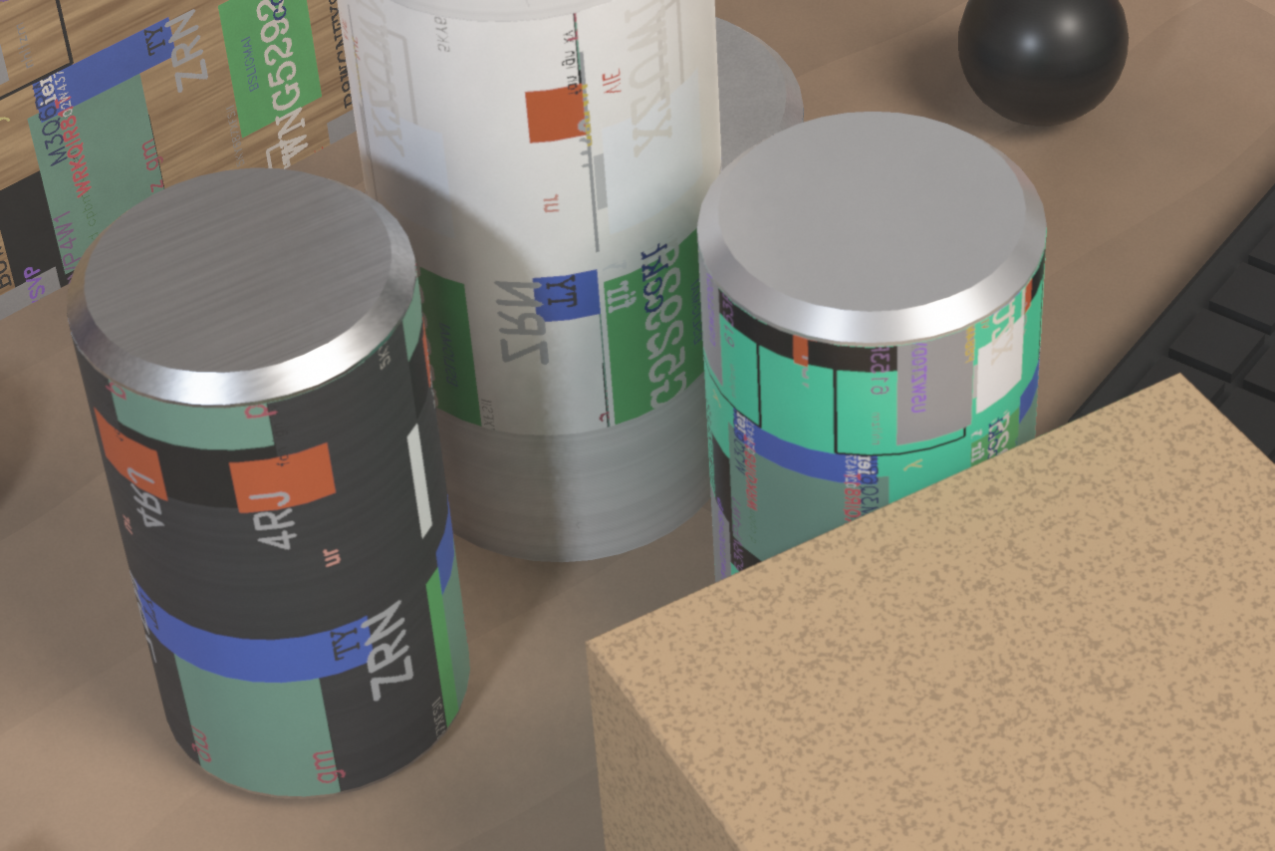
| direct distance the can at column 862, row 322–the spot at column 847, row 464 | 3 cm |
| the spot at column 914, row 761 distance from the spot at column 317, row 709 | 14 cm |
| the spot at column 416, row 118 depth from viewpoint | 60 cm |
